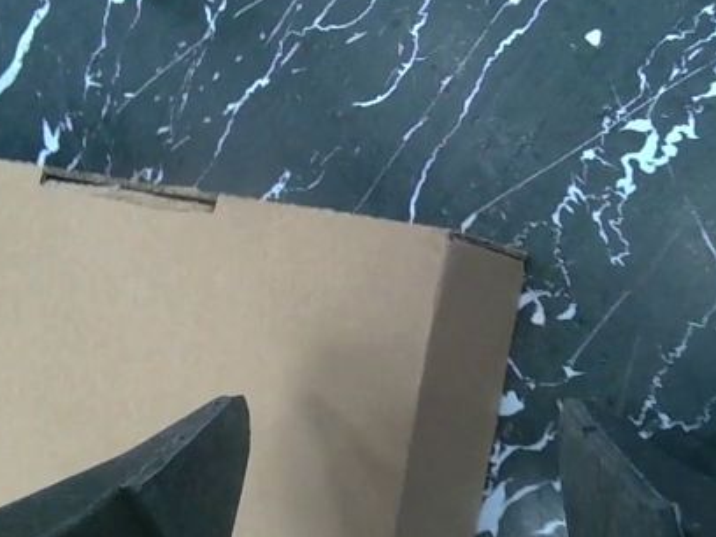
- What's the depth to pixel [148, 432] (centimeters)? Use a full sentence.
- The distance between the lens and pixel [148, 432] is 19.2 centimeters.
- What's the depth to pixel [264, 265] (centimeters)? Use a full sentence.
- The distance between the lens and pixel [264, 265] is 17.8 centimeters.
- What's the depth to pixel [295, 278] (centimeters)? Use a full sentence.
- The distance between the lens and pixel [295, 278] is 17.3 centimeters.
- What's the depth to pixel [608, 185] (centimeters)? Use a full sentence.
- The distance between the lens and pixel [608, 185] is 20.2 centimeters.
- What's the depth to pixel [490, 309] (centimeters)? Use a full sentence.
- The distance between the lens and pixel [490, 309] is 18.9 centimeters.
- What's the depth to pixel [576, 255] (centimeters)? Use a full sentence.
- The distance between the lens and pixel [576, 255] is 20.5 centimeters.
